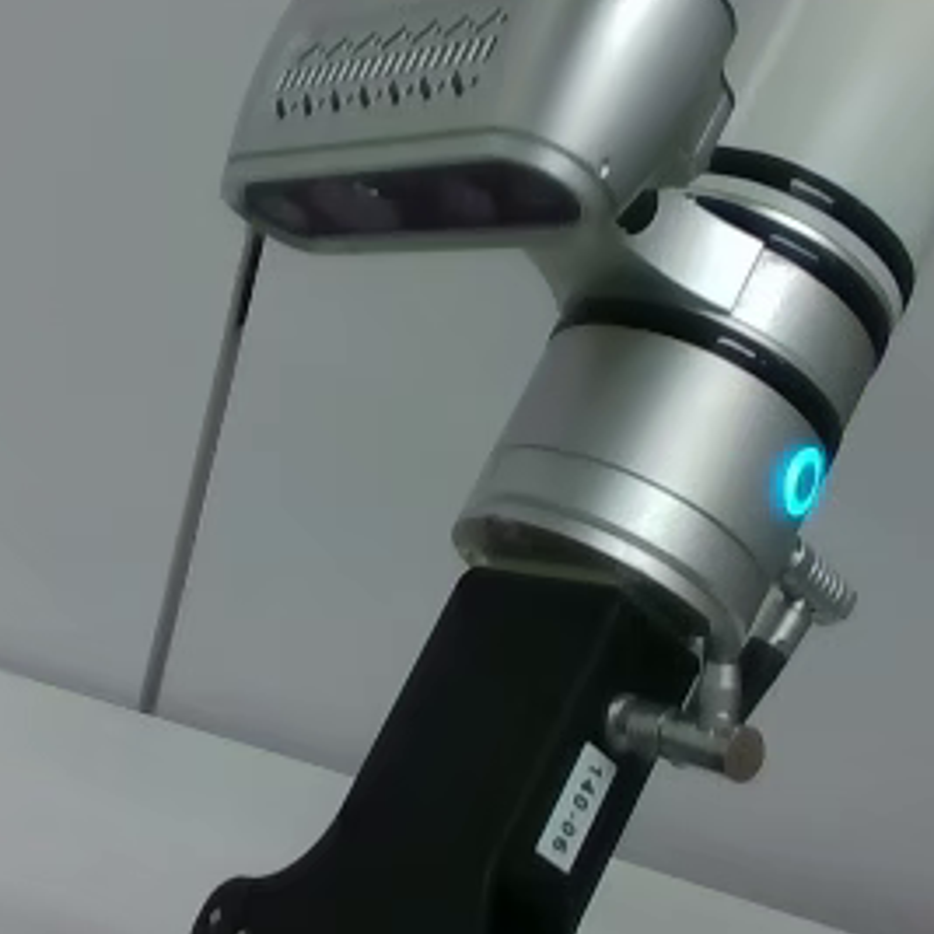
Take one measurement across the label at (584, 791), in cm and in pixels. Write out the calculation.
Physical size ≈ 2.1 cm
Edges: (552, 861), (602, 753)
Size in pixels = sqrt((602 - 552)^2 + (861 - 753)^2) = 119 px
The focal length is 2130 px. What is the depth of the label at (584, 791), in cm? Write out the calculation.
Depth = focal length * physical size / size in pixels = 2130 * 2.1 / 119 = 37.6 cm
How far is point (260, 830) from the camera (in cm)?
73.9
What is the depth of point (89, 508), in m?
0.820
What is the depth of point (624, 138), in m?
0.360
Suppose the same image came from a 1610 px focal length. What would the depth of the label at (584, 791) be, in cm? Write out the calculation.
Depth = focal length * physical size / size in pixels = 1610 * 2.1 / 119 = 28.4 cm
